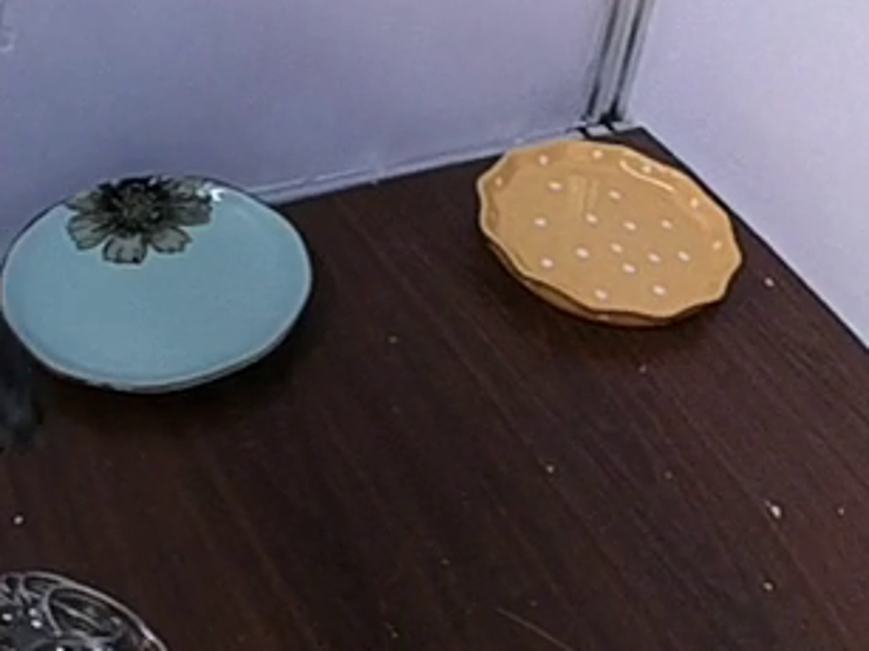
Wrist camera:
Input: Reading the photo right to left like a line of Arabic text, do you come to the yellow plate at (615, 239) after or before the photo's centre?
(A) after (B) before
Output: B
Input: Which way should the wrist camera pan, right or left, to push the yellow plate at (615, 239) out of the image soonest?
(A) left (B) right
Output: A
